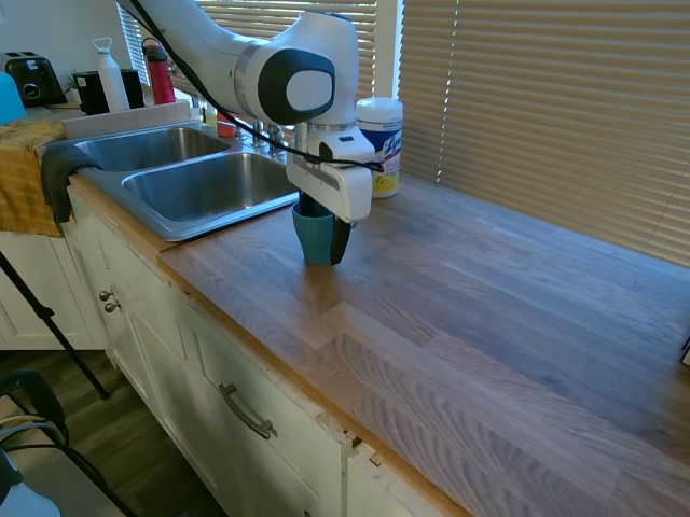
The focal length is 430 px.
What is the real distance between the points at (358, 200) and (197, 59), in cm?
26.3
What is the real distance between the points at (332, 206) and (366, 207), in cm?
5.4
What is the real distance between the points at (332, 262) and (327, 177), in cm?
13.7
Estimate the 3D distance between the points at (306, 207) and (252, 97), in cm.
24.4
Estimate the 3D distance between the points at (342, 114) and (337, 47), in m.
0.081
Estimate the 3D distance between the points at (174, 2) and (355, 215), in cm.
32.1
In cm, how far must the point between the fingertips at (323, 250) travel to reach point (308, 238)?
4.1
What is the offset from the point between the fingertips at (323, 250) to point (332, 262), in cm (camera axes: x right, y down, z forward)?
1.6, 1.9, -4.1
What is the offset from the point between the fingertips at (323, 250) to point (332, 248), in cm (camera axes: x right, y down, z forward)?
1.6, -0.2, -5.3
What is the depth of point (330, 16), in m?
0.507
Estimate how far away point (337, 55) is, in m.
0.523
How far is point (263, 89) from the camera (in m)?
0.471
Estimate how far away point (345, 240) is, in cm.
65.4
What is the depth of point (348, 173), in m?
0.559
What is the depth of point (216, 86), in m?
0.528
